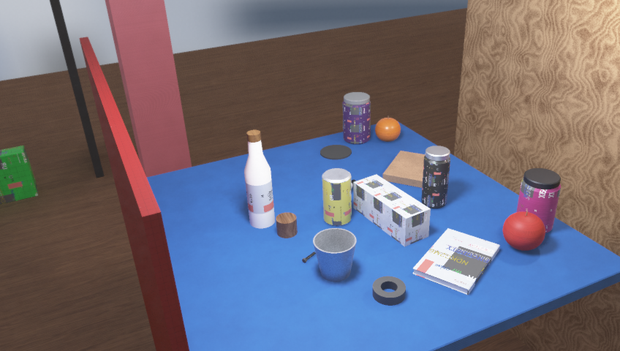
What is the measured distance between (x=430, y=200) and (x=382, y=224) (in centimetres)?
14.7

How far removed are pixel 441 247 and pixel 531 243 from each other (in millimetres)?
180

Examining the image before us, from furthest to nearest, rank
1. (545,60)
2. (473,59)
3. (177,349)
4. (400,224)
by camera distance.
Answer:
(473,59)
(545,60)
(400,224)
(177,349)

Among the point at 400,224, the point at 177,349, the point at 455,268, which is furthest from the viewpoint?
the point at 400,224

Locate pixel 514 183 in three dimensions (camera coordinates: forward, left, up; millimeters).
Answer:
(1744, -658, -27)

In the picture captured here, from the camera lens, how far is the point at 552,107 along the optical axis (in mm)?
1530

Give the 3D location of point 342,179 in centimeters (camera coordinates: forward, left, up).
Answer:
(120.5, -7.2, -0.9)

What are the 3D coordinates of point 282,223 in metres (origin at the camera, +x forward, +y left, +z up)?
(1.209, 0.061, -0.107)

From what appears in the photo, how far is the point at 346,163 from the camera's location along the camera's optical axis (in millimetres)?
1539

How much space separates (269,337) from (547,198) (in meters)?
0.65

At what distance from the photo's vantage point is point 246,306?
1035 mm

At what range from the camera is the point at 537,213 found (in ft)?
3.83

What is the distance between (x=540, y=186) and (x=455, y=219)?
8.21 inches

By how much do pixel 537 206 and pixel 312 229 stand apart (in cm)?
49.2

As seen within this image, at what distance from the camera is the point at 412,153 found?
5.022 ft

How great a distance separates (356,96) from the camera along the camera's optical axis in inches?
63.22

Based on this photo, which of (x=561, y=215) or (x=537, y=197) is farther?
(x=561, y=215)

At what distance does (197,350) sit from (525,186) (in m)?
0.75

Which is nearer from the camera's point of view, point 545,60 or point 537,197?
point 537,197

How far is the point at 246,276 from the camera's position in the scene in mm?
1112

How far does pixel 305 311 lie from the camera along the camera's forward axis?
1015 mm

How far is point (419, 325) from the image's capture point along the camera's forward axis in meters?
0.97
